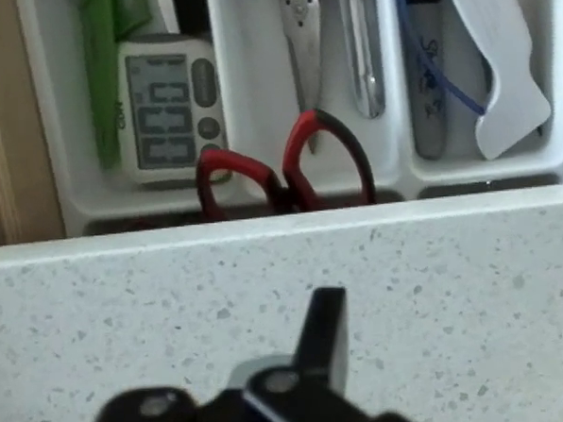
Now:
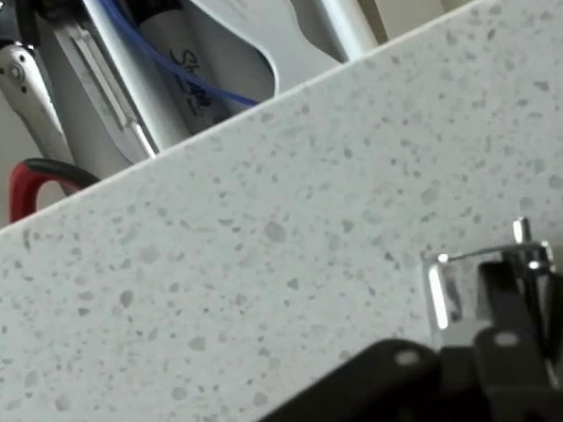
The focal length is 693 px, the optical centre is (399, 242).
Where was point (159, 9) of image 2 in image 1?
[423, 0]
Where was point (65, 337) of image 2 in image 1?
[374, 299]
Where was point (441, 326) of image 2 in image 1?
out of view
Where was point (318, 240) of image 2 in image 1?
[542, 295]
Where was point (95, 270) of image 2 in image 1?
[405, 267]
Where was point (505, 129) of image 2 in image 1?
out of view
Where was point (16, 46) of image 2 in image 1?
out of view
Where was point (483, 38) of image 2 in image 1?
out of view
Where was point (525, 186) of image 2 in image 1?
out of view
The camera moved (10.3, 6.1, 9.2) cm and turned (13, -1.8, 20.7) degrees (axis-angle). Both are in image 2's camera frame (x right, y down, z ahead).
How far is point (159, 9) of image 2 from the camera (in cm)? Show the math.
Same point in image 1: (423, 0)
Lens distortion: small
Corrected for the turn = (423, 0) rotated by (-13, 1.8, -20.7) degrees = (387, 166)
Disparity in x = 387 − 159 = 228 px
Pixels from centre = 387 − 399 = -12 px
Depth = (focal length × move right − pixels from centre × move ahead) / disparity = (693 × 10.3 − (-12) × 9.2) / 228 = (7137.9 − (-110.4)) / 228 = 7248.3 / 228 = 31.8 cm
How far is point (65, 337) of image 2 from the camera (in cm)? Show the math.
Same point in image 1: (374, 299)
Lens distortion: small
Corrected for the turn = (374, 299) rotated by (-13, 1.8, -20.7) degrees = (447, 461)
Disparity in x = 447 − 65 = 382 px
Pixels from centre = 447 − 399 = 48 px
Depth = (focal length × move right − pixels from centre × move ahead) / disparity = (693 × 10.3 − 48 × 9.2) / 382 = (7137.9 − 441.6) / 382 = 6696.3 / 382 = 17.5 cm
